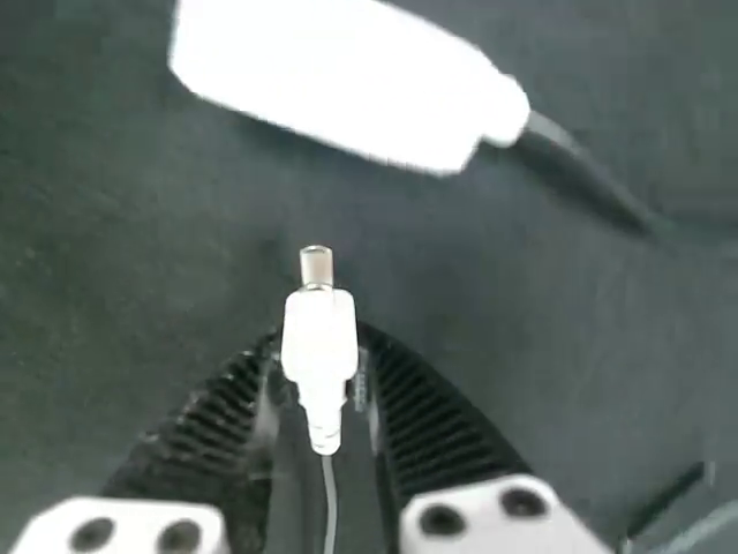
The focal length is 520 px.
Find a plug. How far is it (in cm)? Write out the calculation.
Position in the image: (317, 335)
Opposite edges: (280, 350), (358, 350)
Apparent span = 358 - 280 = 78 px
Actual span ≈ 1.7 cm
Depth = focal length * actual span / apparent span = 520 * 1.7 / 78 = 11.3 cm
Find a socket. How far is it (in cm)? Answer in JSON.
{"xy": [347, 88], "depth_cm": 9.2}
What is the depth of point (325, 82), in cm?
9.1
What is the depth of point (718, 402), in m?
0.15
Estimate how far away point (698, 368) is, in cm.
14.6
